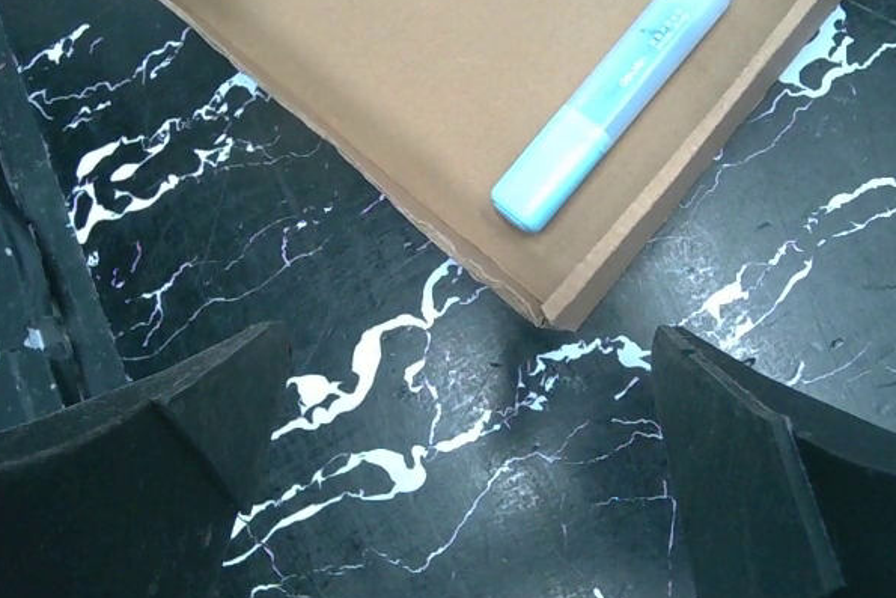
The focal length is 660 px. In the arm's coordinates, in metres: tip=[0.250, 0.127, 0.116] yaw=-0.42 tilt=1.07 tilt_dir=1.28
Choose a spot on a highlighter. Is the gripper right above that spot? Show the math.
Highlighter: pixel (571, 143)
Spot straight below the gripper: (533, 356)
Offset right in the image ≈ 0.018 m
Offset up in the image ≈ 0.075 m
Image right, in the arm's axes = (cos(yaw), sin(yaw)) = (cos(-0.42), sin(-0.42)) = (0.913, -0.408)
Image up, in the arm's axes = (-sin(yaw), cos(yaw)) = (0.408, 0.913)
Move = offset right × image right + offset up × image up = 0.018 × (0.913, -0.408) + 0.075 × (0.408, 0.913) = (0.047, 0.061) m
Goal = tip + move = (0.250, 0.127) + (0.047, 0.061) = (0.297, 0.188) m
Length of the move = √(0.047² + 0.061²) = 0.077 m
Lined up (within 0.02 m)? 0.077 ≥ 0.02, so no
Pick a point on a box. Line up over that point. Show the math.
Box: pixel (420, 14)
Spot straight below the gripper: (533, 356)
Offset right in the image ≈ -0.045 m
Offset up in the image ≈ 0.143 m
Image right, in the arm's axes = (cos(yaw), sin(yaw)) = (cos(-0.42), sin(-0.42)) = (0.913, -0.408)
Image up, in the arm's axes = (-sin(yaw), cos(yaw)) = (0.408, 0.913)
Move = offset right × image right + offset up × image up = -0.045 × (0.913, -0.408) + 0.143 × (0.408, 0.913) = (0.017, 0.149) m
Goal = tip + move = (0.250, 0.127) + (0.017, 0.149) = (0.267, 0.276) m
Length of the move = √(0.017² + 0.149²) = 0.150 m
Lined up already (within 0.02 m)? 0.150 ≥ 0.02, so no
